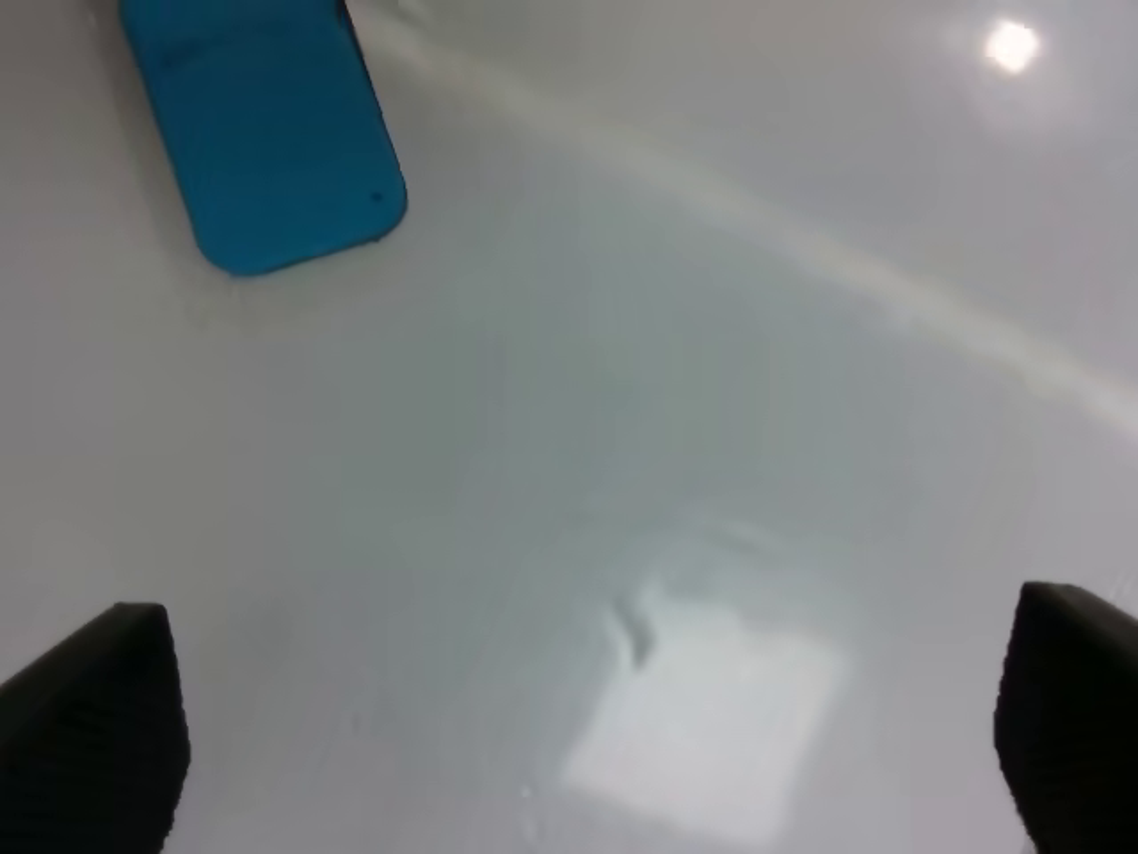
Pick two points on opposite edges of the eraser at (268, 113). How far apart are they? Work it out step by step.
Real size ~ 5.3 cm
Edges: (166, 147), (369, 80)
Apparent size = sqrt((369 - 166)**2 + (147 - 80)**2) = 214 px
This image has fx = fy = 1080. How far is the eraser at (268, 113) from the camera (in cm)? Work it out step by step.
Distance = focal length * real size / apparent size = 1080 * 5.3 / 214 = 26.7 cm
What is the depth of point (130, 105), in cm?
29.0
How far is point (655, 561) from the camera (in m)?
0.316
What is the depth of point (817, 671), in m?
0.324
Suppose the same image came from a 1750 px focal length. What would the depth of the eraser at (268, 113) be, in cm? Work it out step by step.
Distance = focal length * real size / apparent size = 1750 * 5.3 / 214 = 43.3 cm
